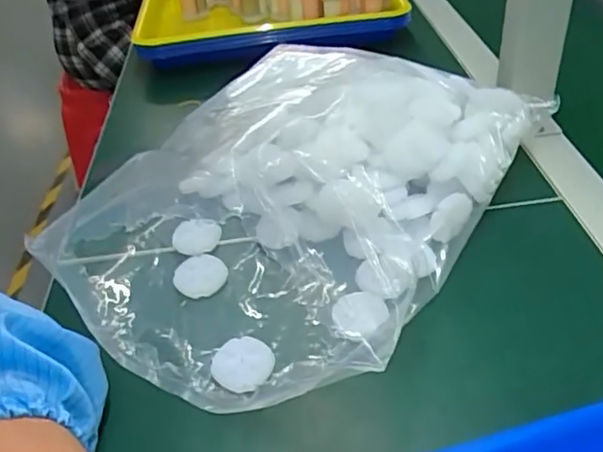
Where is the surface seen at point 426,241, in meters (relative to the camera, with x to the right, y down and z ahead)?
(0.086, 0.011, 0.396)

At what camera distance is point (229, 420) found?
0.33 m

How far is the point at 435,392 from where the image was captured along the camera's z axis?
35.7 centimetres

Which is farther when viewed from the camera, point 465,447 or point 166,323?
point 166,323

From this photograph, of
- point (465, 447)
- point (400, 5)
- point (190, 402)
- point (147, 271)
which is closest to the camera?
point (465, 447)

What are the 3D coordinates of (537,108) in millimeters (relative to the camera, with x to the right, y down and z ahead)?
(194, -96, 475)

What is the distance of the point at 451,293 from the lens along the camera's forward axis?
0.37 m

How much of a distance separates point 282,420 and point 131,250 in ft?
0.63

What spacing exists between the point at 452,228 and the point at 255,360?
6.56 inches

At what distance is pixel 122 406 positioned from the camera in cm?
34.3

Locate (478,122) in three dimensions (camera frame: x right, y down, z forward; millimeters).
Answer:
(133, -78, 436)

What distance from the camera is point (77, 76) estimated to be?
1168 millimetres

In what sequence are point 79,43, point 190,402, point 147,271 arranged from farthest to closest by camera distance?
point 79,43 > point 147,271 > point 190,402

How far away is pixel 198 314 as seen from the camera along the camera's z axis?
1.292ft

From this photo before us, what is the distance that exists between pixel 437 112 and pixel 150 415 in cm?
28.7

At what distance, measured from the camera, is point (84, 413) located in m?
0.30

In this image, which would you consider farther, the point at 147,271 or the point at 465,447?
the point at 147,271

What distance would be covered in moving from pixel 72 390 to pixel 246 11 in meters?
0.59

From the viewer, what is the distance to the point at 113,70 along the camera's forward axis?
108.8cm

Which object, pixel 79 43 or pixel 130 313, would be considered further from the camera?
pixel 79 43

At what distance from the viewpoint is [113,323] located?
38.8 cm

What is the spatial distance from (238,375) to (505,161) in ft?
0.82

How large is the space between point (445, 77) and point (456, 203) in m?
0.13
